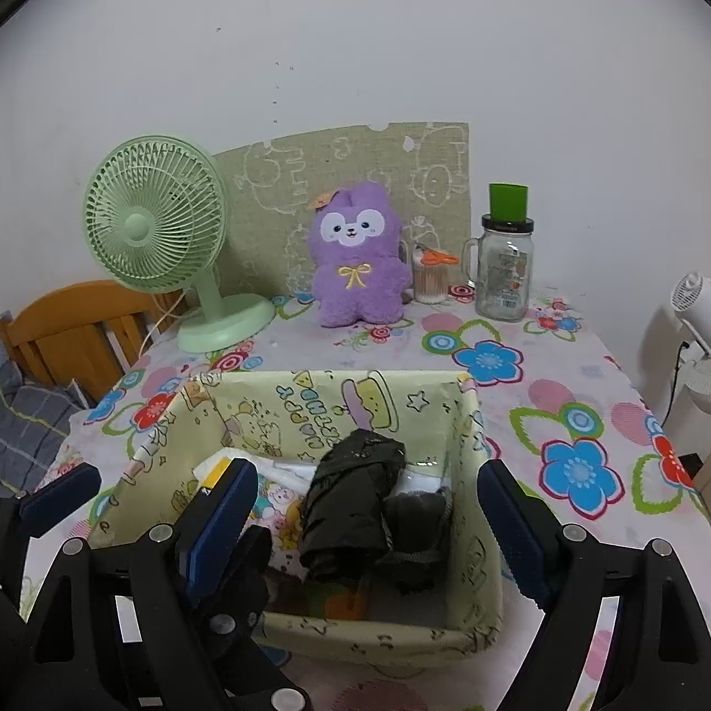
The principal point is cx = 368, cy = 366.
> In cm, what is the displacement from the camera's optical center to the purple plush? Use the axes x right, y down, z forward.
(-1.4, -14.8, 42.7)
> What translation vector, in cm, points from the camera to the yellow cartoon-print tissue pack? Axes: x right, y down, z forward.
(-4.6, 7.3, 16.6)
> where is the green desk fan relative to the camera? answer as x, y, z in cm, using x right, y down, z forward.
(-24.6, -16.8, 30.9)
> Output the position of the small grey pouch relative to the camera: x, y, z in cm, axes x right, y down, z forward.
(2.6, 7.4, 16.2)
